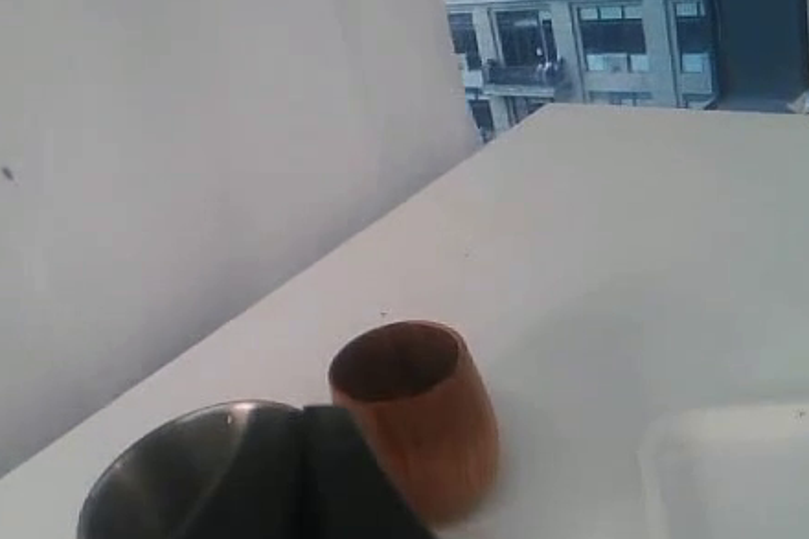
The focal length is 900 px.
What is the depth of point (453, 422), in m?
0.41
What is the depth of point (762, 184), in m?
0.56
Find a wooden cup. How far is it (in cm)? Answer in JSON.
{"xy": [416, 411], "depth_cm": 41.0}
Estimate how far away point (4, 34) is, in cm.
58.6
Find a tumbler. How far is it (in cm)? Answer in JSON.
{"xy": [153, 490], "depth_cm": 35.0}
